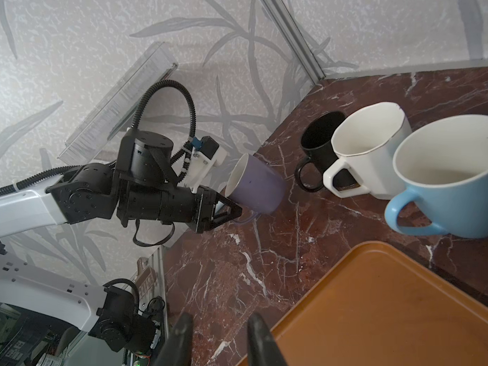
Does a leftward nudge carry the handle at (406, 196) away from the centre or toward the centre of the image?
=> toward the centre
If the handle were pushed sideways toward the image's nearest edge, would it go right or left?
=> right
